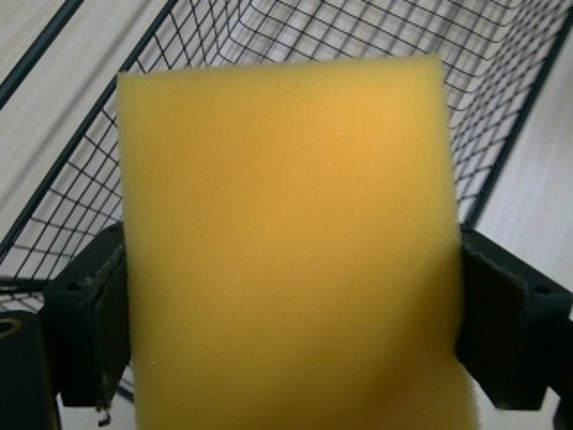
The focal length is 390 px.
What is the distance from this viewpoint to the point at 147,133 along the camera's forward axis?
3.00 inches

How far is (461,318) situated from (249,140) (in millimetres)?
58

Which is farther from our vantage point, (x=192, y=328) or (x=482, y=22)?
(x=482, y=22)

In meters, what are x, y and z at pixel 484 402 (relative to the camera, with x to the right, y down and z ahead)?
(0.105, 0.100, 0.216)

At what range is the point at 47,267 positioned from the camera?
0.206 m

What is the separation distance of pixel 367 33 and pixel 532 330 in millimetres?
223

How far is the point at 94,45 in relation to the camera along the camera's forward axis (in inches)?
9.14

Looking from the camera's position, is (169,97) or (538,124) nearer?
(169,97)

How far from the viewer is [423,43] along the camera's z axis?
252 mm

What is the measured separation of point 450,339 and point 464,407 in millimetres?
16

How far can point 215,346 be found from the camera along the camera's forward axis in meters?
0.077

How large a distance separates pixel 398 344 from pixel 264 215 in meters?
0.039

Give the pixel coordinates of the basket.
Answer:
(77, 180)

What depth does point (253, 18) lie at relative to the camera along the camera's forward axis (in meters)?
0.243

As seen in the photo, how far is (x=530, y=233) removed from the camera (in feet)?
0.768

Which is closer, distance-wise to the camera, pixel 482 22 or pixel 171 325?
pixel 171 325

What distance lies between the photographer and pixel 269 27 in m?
0.244

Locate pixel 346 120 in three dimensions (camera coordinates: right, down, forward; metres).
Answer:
(0.012, -0.019, 0.080)

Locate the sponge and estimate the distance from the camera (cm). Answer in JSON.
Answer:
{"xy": [287, 242], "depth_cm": 7.9}
